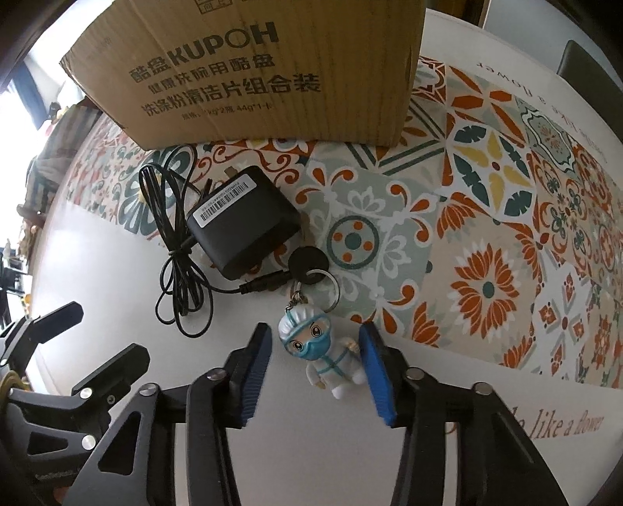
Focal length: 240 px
**What depth does the camera see the surface at (420,311) at in inches? A rough figure will do. Spell it out.**
Five inches.

**How far does the surface at (301,102) sit from the surface at (264,133) in inches? A rough figure will do. Spell it out.**
Two inches.

**whether the surface at (219,413) is farther from the viewer than the surface at (301,102)**
No.

**What is the depth value of the surface at (264,133) in inches? A rough figure will do. Spell it out.**
Six inches.

**From this vantage point, how far off is the surface at (453,104) in inches? A rough figure will do. Spell it out.**
Six inches.

